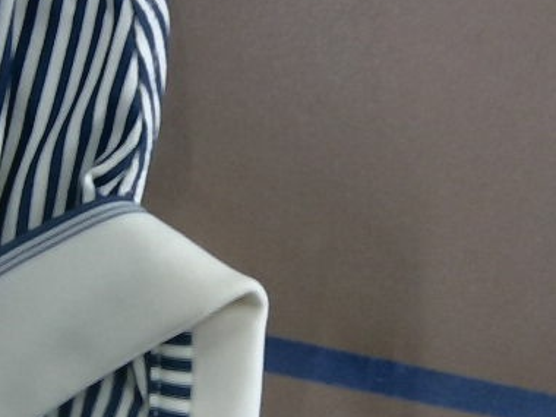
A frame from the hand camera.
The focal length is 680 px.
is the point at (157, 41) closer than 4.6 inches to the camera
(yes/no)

no

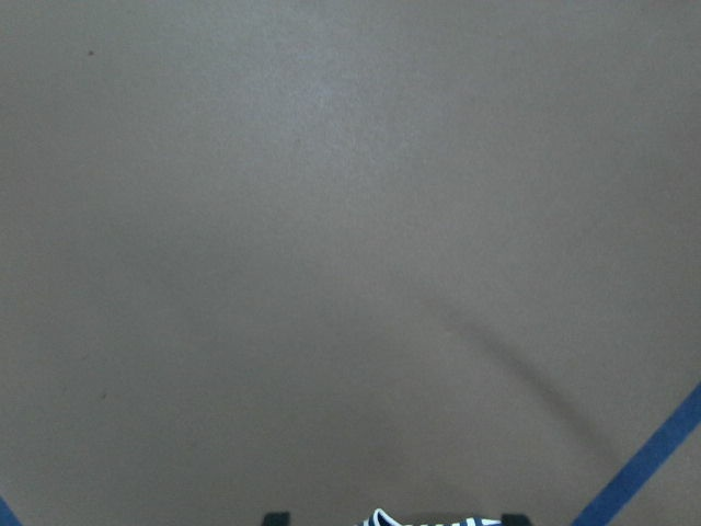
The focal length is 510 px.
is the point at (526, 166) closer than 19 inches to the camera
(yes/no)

yes

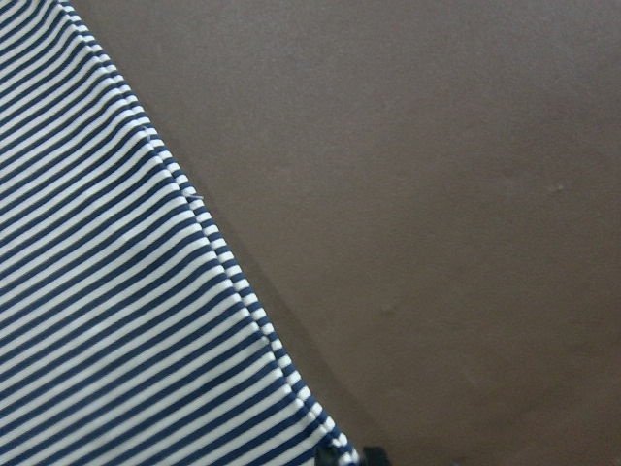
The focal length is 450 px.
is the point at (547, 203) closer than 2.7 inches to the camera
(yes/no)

no

